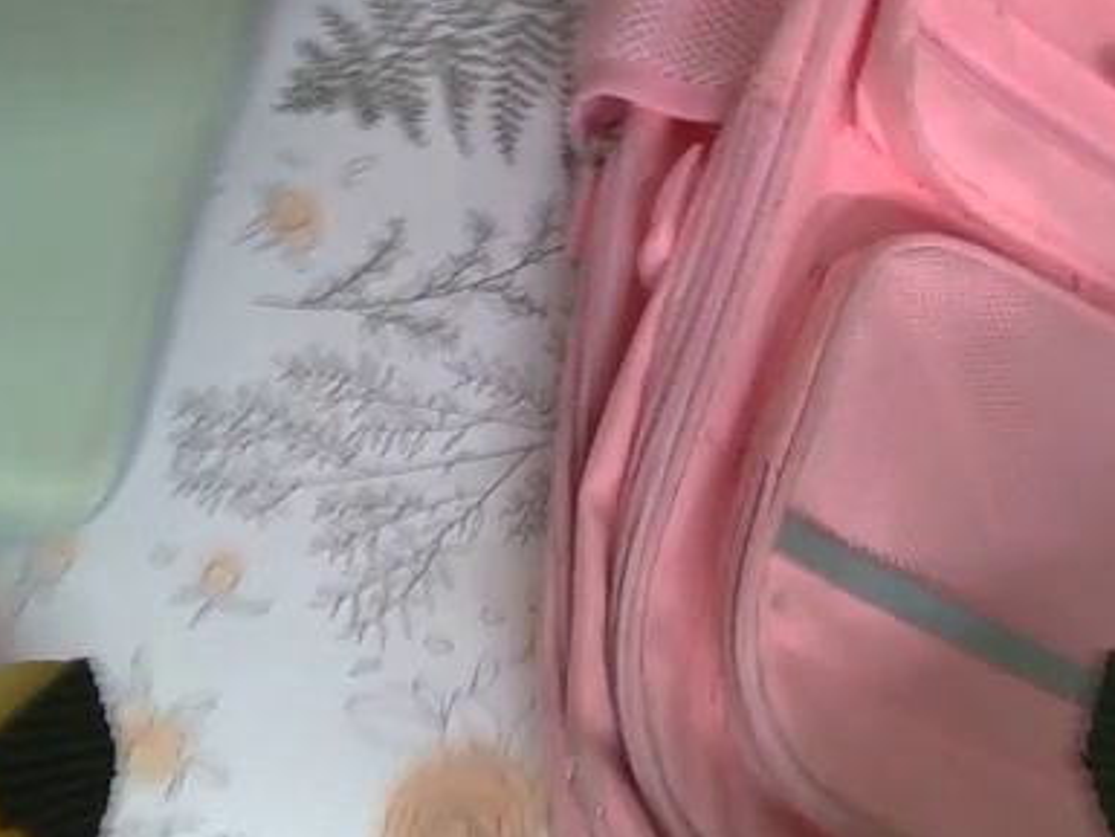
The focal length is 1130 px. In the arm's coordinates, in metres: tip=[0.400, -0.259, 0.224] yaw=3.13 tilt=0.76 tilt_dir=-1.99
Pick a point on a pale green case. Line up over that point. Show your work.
Pale green case: at (7, 149)
Where the gripper would land: (306, 612)
Gap right in the image ≈ -0.071 m
Gap up in the image ≈ 0.096 m
Image right, in the arm's axes = (cos(yaw), sin(yaw)) = (cos(3.13), sin(3.13)) = (-1.000, 0.012)
Image up, in the arm's axes = (-sin(yaw), cos(yaw)) = (-0.012, -1.000)
Move = gap right × image right + gap up × image up = -0.071 × (-1.000, 0.012) + 0.096 × (-0.012, -1.000) = (0.070, -0.097) m
New position = tip + move = (0.400, -0.259) + (0.070, -0.097) = (0.470, -0.356) m
Length of the move = √(0.070² + (-0.097)²) = 0.120 m
Lined up before the move (within 0.02 m)? 0.120 ≥ 0.02, so no
